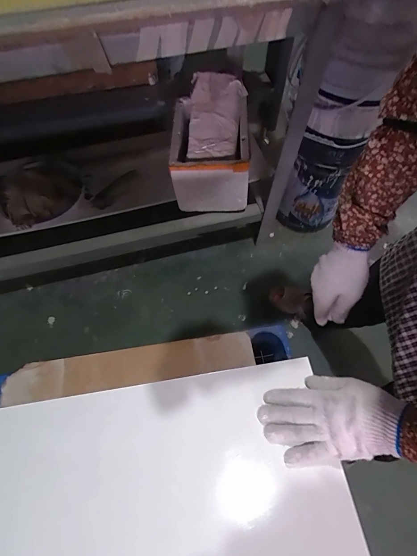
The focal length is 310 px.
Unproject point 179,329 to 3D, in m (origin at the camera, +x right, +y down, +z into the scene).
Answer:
(-0.100, 0.180, 1.074)

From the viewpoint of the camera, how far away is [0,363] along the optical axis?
987 mm

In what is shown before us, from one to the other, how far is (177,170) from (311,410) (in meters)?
0.704

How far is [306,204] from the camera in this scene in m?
1.093

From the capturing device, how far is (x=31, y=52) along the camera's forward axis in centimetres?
47.6

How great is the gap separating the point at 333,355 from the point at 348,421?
76.3 centimetres

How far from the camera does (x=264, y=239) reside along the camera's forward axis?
1.202 metres

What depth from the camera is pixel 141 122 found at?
3.726ft

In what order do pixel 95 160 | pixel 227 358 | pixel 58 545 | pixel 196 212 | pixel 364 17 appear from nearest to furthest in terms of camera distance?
pixel 58 545 → pixel 364 17 → pixel 227 358 → pixel 196 212 → pixel 95 160

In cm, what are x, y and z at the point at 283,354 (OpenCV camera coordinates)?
(23.6, 24.0, 96.5)

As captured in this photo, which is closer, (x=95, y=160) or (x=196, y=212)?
(x=196, y=212)

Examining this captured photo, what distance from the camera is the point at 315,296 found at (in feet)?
1.729

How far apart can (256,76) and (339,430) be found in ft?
3.966

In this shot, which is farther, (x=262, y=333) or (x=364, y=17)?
(x=262, y=333)

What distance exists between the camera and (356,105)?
0.754 m

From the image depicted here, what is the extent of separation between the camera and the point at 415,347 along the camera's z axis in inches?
21.22

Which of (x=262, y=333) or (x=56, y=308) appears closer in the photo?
(x=262, y=333)

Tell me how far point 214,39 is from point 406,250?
0.532 m

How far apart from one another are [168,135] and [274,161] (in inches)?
20.38

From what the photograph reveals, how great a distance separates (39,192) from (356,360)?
1266mm

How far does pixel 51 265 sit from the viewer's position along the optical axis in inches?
45.63

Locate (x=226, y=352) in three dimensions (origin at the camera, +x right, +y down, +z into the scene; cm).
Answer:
(5.3, 22.0, 91.1)

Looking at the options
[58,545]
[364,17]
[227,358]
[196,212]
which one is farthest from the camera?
[196,212]
